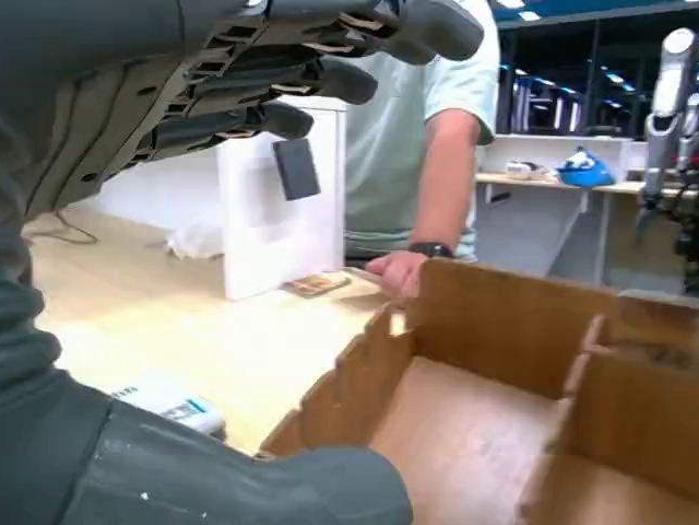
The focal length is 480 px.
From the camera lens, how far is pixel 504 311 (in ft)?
0.883

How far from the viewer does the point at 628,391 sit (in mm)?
205

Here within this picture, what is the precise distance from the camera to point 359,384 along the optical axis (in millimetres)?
257

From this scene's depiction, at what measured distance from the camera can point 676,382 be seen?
0.192m

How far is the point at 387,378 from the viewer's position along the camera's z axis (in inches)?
11.26

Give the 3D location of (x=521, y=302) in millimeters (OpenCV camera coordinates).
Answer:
(96, 22, 261)

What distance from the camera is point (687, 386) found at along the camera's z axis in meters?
0.190

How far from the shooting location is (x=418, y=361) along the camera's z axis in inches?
12.40

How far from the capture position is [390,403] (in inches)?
11.34

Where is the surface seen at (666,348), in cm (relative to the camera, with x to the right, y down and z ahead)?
(13.2, 3.6, 19.2)

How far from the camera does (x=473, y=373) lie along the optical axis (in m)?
0.295
